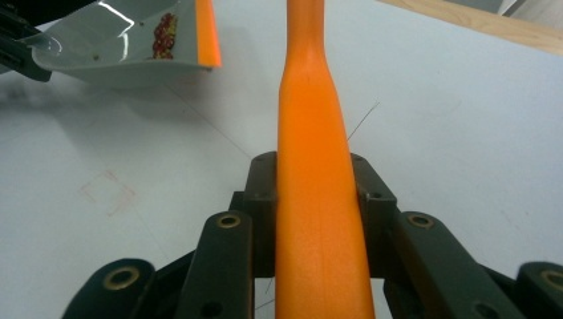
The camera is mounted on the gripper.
Prompt: Which is further off, the surface at column 202, row 261 or the surface at column 117, row 164?
Response: the surface at column 117, row 164

Prompt: What's the distance to the surface at column 28, row 198 from the camera position?
Response: ~22.8 cm

Prompt: Find which of the surface at column 402, row 24 and the surface at column 109, row 122 lies farther from the camera.
Response: the surface at column 402, row 24

Prompt: Tell me the distance from the viewpoint to the surface at column 507, row 190.
Response: ~19.9 cm

Prompt: Give me the range from the camera to the surface at column 231, row 255.
Response: ~5.9 cm

Prompt: what's the real distance the surface at column 231, row 255 to the surface at column 507, row 190
Response: ~21.8 cm

